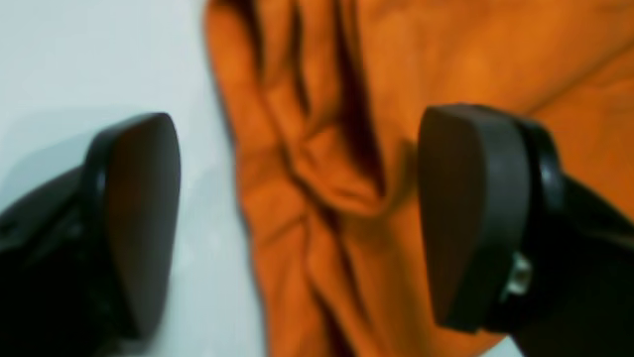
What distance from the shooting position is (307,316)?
0.505 ft

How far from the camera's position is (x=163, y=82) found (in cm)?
13.4

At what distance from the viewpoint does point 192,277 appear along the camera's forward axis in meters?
0.137

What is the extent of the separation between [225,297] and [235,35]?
0.227ft

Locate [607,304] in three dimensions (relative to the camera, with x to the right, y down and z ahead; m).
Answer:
(0.038, 0.017, 0.071)

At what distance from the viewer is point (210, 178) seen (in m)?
0.142

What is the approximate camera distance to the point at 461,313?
8.9 cm

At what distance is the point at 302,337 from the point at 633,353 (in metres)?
0.099

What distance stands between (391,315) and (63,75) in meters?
0.109

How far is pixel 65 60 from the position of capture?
4.71 inches

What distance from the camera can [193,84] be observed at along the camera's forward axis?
0.139 metres

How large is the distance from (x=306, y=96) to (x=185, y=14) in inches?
1.47

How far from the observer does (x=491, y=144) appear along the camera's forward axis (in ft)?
0.267

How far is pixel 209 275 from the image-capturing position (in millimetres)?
141

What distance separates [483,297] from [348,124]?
0.229ft

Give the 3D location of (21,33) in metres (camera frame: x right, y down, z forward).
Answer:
(-0.063, -0.031, 0.114)

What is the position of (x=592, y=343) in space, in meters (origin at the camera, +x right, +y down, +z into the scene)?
(0.038, 0.023, 0.074)

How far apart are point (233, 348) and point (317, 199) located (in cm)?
4.6
